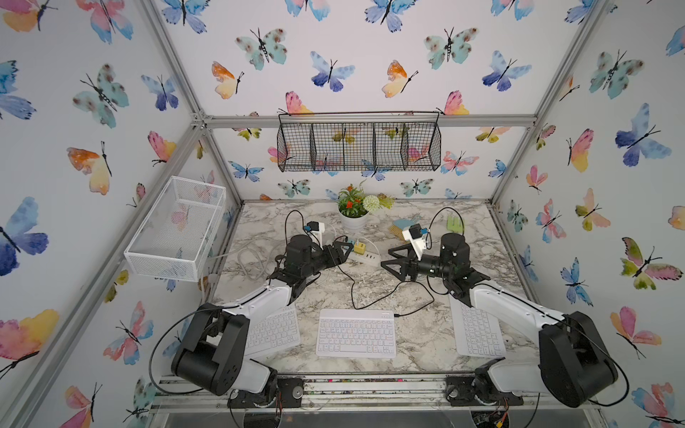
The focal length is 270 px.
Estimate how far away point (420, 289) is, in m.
0.96
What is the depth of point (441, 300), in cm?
93.3
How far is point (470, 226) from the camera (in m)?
1.14
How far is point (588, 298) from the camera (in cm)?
76.9
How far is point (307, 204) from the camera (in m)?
1.23
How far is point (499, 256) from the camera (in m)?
1.05
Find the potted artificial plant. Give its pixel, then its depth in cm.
(354, 208), 100.6 cm
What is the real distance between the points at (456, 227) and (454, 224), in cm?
1.3
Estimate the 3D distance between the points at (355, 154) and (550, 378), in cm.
85.2
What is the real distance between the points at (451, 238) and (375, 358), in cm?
43.7
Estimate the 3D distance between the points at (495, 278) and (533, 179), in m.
0.40
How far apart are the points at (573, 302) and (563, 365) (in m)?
0.54
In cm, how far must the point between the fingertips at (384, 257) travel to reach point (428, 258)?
12.7
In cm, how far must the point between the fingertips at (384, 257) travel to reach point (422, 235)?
13.6
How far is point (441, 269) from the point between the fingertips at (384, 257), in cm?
16.9
